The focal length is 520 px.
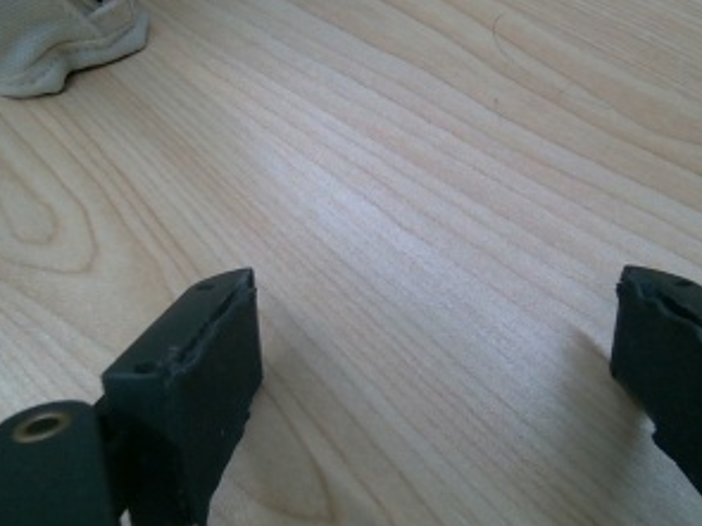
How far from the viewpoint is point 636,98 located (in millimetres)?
140

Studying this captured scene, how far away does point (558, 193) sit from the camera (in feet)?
0.409

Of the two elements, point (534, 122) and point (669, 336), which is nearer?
point (669, 336)

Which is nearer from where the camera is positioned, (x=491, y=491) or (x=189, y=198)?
(x=491, y=491)

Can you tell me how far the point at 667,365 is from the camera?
7.2 centimetres

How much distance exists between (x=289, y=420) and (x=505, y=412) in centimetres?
4.2

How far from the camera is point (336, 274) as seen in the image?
4.60 inches

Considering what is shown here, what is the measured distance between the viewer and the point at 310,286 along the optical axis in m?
0.116

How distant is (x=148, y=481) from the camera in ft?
0.218

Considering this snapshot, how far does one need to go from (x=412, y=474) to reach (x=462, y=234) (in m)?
0.055

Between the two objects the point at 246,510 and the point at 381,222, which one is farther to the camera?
the point at 381,222

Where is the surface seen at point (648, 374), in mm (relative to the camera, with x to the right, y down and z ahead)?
(47, 18, 77)

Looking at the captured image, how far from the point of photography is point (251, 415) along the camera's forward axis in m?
0.101

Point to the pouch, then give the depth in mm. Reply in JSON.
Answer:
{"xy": [22, 24], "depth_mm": 135}

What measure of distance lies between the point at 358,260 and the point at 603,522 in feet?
0.232

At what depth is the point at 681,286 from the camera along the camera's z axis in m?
0.077

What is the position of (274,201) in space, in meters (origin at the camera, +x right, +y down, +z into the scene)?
(-0.018, -0.015, 0.128)
